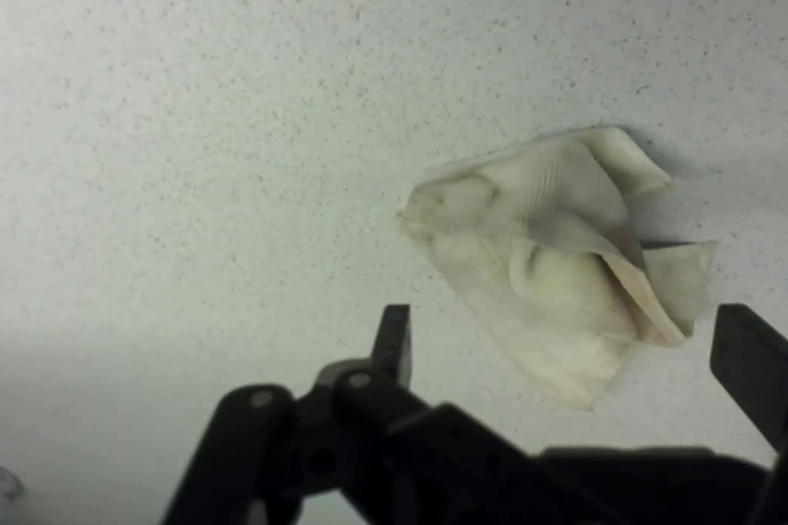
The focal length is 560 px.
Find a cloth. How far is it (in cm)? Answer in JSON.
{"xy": [548, 280], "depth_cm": 28.3}
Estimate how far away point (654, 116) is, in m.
0.281
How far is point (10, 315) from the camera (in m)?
0.423
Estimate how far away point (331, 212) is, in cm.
33.5
